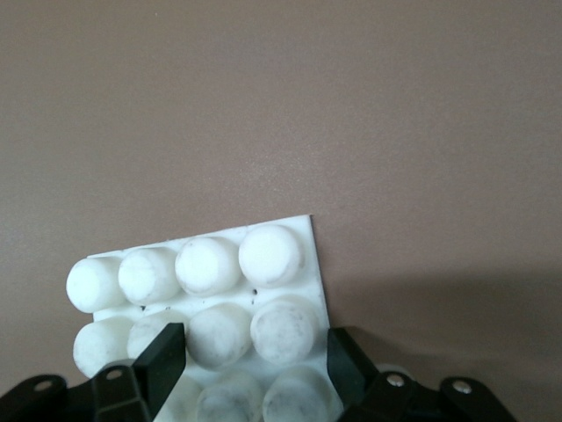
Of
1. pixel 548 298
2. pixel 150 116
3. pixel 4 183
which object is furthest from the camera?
pixel 4 183

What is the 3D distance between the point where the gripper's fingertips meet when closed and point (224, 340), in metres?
0.024

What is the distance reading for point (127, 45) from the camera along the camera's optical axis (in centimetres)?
20.4

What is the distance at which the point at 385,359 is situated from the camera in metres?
0.150

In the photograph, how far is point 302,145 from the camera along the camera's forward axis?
0.167m

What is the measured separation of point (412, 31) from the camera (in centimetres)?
15.5

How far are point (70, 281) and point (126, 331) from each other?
0.037 meters

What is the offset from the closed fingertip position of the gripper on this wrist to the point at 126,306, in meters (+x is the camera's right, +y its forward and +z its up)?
(-0.069, 0.008, 0.012)

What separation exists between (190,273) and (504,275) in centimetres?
13.2

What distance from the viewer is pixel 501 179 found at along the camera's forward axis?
0.462ft

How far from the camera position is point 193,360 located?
0.527 ft

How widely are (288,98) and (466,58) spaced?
0.082 metres

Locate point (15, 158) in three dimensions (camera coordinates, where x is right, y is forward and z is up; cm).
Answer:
(-17.9, 22.5, 3.6)

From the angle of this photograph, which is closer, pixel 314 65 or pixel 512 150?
pixel 512 150

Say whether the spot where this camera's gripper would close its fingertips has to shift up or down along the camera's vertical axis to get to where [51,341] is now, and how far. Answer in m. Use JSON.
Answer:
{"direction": "down", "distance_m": 0.019}

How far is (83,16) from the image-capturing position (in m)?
0.216

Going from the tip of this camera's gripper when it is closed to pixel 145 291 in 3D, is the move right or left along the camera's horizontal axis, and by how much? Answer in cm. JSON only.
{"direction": "left", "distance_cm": 5.2}

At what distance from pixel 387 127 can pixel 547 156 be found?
0.212 feet

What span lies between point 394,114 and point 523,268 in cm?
8.4

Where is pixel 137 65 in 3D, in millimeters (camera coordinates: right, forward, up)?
(-87, 201, 87)

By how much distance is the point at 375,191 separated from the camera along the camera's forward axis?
156mm

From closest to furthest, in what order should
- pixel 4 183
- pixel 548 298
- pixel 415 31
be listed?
pixel 548 298
pixel 415 31
pixel 4 183

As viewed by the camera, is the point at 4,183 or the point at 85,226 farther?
the point at 4,183

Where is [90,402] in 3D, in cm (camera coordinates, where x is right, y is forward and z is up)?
(-6.0, 10.4, -5.9)

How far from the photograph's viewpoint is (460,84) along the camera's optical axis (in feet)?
0.485

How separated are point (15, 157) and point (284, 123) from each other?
0.188m

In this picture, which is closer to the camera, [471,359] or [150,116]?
[471,359]
